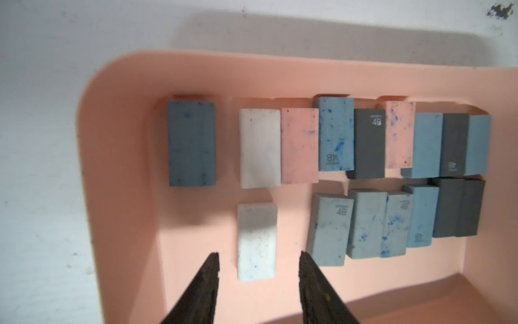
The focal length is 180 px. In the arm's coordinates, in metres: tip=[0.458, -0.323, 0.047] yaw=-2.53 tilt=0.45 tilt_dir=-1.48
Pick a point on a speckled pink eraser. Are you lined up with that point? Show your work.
Speckled pink eraser: at (299, 119)
Where the gripper would land: (250, 241)
Offset right in the image ≈ 0.031 m
Offset up in the image ≈ 0.071 m
Image right, in the arm's axes = (cos(yaw), sin(yaw)) = (cos(-2.53), sin(-2.53)) = (-0.819, -0.574)
Image up, in the arm's axes = (-sin(yaw), cos(yaw)) = (0.574, -0.819)
Move = offset right × image right + offset up × image up = 0.031 × (-0.819, -0.574) + 0.071 × (0.574, -0.819) = (0.015, -0.076) m
Goal = tip + move = (0.458, -0.323) + (0.015, -0.076) = (0.473, -0.399) m
Distance to move = √(0.015² + (-0.076)²) = 0.077 m
Lined up (within 0.02 m)? 0.077 ≥ 0.02, so no
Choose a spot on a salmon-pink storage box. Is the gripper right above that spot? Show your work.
Salmon-pink storage box: at (159, 226)
Where the gripper would land: (250, 241)
Offset right in the image ≈ -0.054 m
Offset up in the image ≈ 0.011 m
Image right, in the arm's axes = (cos(yaw), sin(yaw)) = (cos(-2.53), sin(-2.53)) = (-0.819, -0.574)
Image up, in the arm's axes = (-sin(yaw), cos(yaw)) = (0.574, -0.819)
Move = offset right × image right + offset up × image up = -0.054 × (-0.819, -0.574) + 0.011 × (0.574, -0.819) = (0.051, 0.022) m
Goal = tip + move = (0.458, -0.323) + (0.051, 0.022) = (0.509, -0.301) m
Distance to move = √(0.051² + 0.022²) = 0.056 m
Lined up (within 0.02 m)? 0.056 ≥ 0.02, so no
